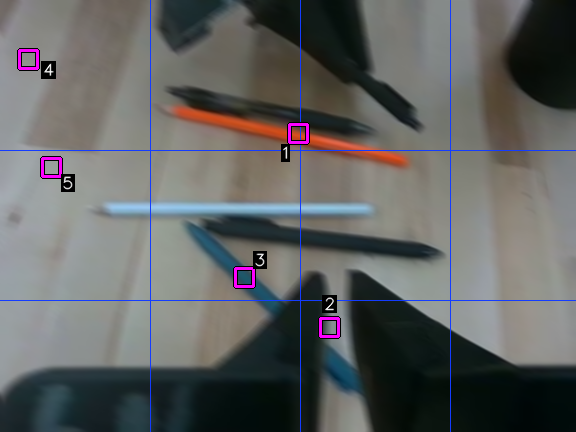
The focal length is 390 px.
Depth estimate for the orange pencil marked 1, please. Close to 263mm.
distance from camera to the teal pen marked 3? Somewhere near 225mm.
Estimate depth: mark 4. 278mm from the camera.
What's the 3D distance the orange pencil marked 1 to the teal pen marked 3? Estimated: 104mm.
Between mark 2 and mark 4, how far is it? Around 276mm, point to point.
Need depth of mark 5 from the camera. About 250mm.
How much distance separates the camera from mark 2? Its depth is about 224mm.
